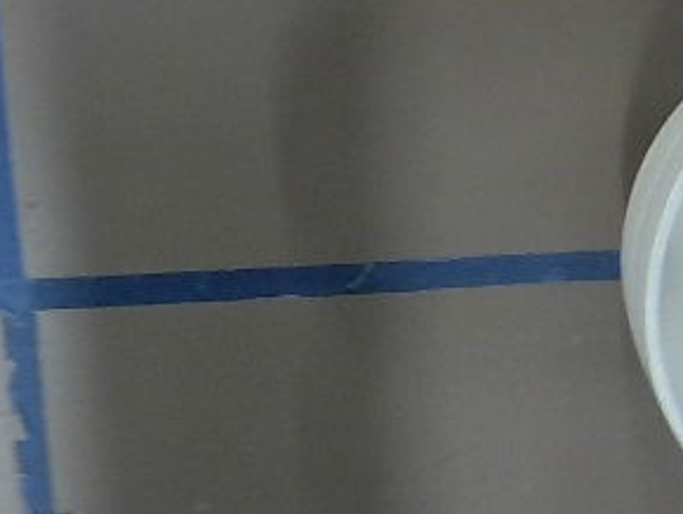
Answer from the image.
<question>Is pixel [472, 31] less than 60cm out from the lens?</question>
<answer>Yep.</answer>
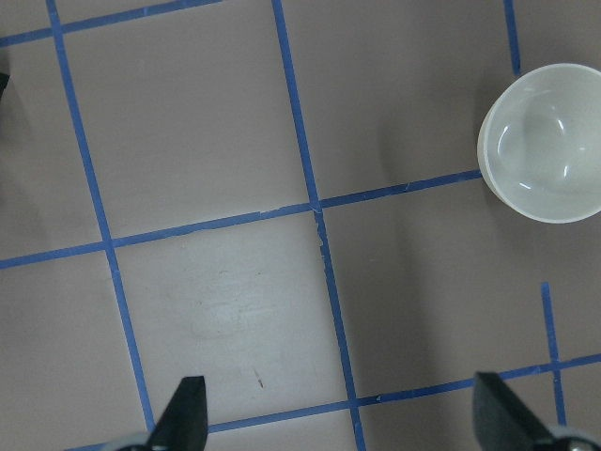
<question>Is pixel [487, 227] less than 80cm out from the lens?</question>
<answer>Yep.</answer>
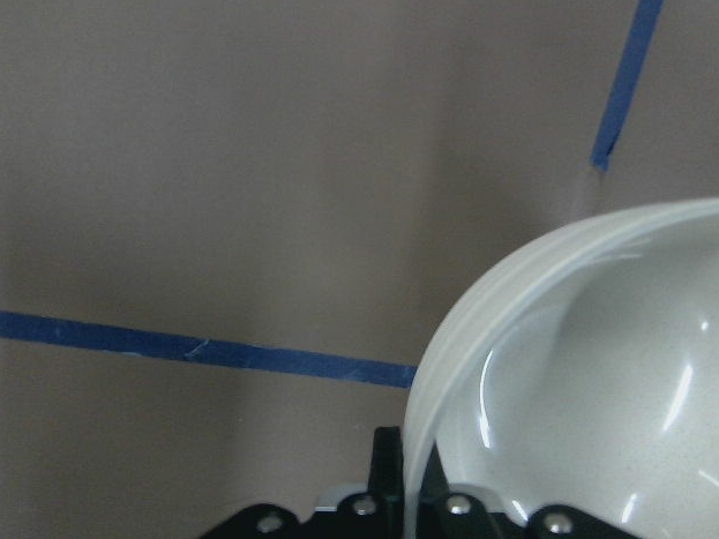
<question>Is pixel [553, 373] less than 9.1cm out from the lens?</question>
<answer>Nope.</answer>
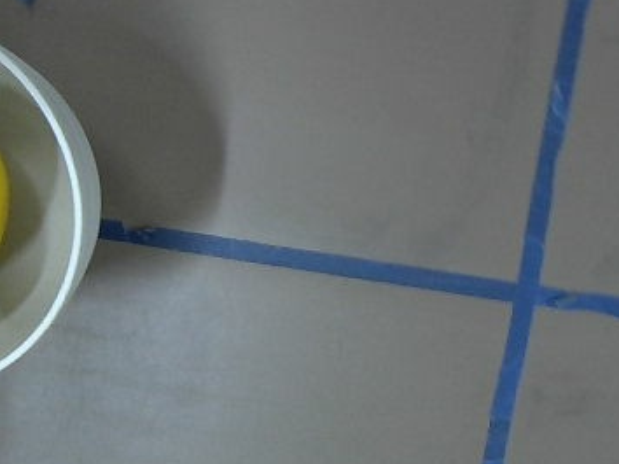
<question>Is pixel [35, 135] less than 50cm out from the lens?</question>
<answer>Yep.</answer>
